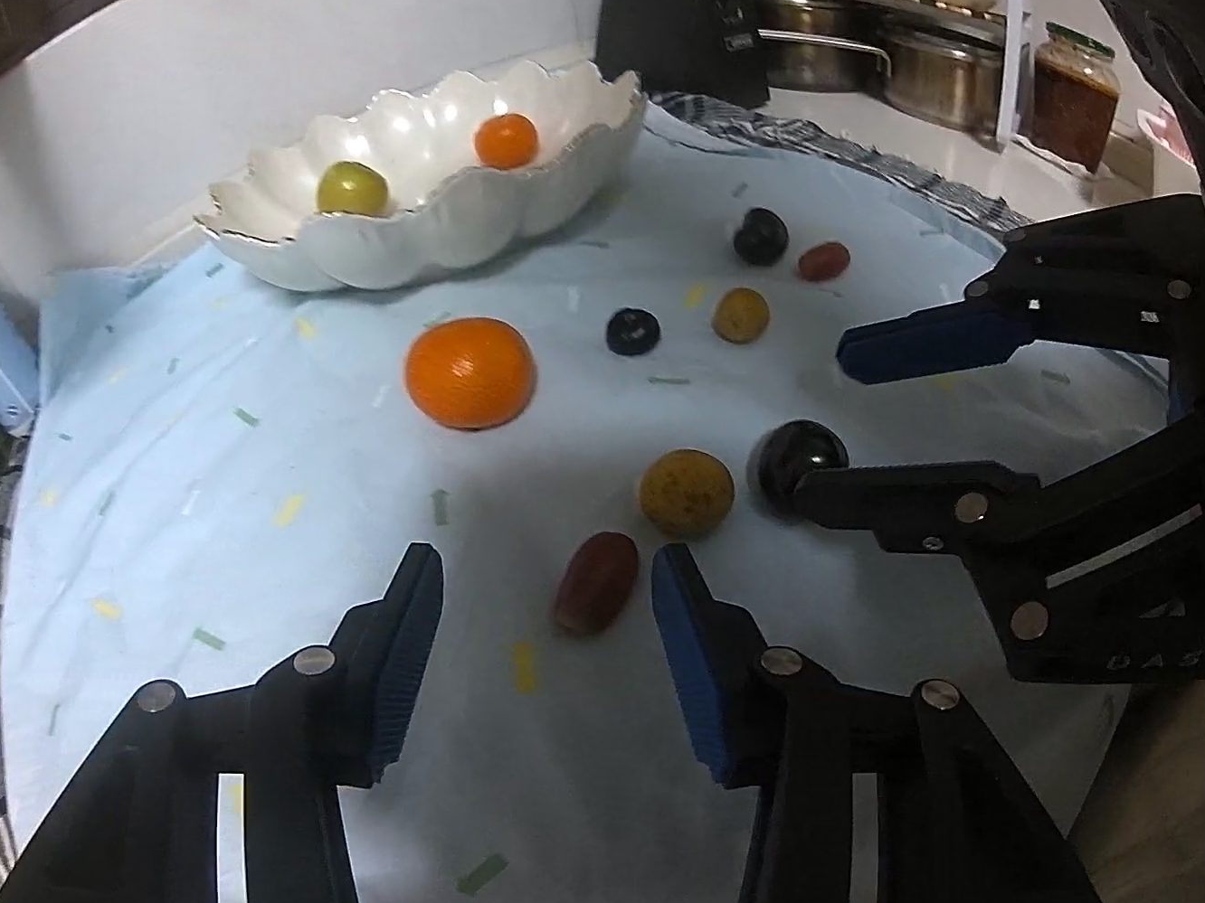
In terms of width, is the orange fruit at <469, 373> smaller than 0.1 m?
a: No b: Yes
b: Yes
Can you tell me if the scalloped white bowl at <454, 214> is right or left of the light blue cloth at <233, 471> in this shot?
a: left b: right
b: right
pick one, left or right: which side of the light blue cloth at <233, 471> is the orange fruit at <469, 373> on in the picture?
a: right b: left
a: right
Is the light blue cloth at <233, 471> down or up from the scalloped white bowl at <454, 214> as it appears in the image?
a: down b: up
a: down
